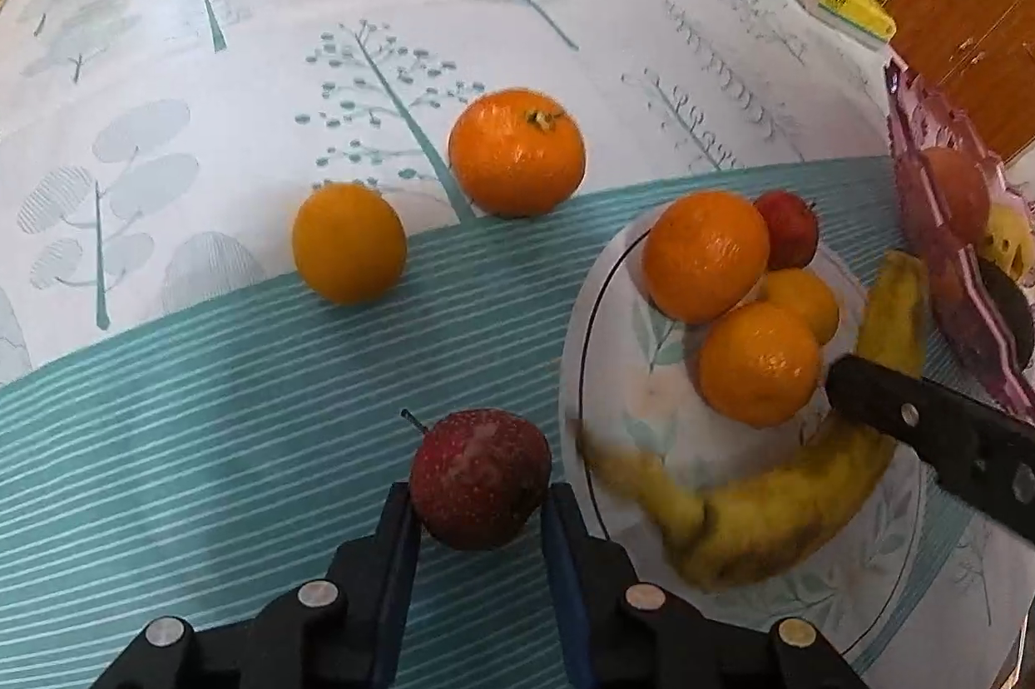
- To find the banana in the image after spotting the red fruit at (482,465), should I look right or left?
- right
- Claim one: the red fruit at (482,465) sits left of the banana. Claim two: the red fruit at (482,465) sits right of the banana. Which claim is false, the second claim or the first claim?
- the second claim
